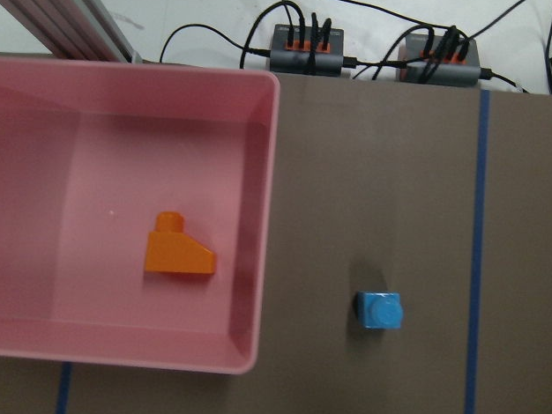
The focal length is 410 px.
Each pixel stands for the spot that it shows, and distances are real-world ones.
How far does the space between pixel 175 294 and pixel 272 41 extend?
340 mm

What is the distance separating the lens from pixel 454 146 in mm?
426

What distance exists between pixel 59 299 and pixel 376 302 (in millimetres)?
308

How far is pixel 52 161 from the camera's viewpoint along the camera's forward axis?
0.425 meters

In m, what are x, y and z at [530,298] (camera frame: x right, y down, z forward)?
(0.252, 0.090, 0.404)

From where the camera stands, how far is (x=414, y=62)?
0.512 m

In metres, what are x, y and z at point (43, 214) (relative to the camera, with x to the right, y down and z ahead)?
(-0.238, 0.008, 0.417)

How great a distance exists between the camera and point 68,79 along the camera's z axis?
365 mm

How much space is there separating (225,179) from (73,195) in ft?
0.516

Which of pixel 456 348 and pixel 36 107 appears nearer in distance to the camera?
pixel 456 348

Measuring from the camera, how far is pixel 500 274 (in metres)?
0.408

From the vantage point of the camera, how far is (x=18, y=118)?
1.420 ft

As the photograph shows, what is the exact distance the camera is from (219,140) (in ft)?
1.404

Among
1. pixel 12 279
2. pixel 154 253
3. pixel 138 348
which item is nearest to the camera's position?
pixel 138 348

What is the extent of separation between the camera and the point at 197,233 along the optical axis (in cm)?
41.4

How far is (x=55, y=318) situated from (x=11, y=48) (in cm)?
39.9

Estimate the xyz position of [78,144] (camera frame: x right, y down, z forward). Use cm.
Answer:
(-20.8, -6.7, 42.8)

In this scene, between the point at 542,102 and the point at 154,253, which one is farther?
the point at 542,102

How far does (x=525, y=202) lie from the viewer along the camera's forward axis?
417mm

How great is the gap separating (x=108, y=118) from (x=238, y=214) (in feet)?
0.572

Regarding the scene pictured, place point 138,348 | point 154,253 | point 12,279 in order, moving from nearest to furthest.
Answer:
point 138,348 < point 154,253 < point 12,279

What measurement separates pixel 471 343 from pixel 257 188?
0.261 metres

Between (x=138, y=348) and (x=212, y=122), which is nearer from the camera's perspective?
(x=138, y=348)
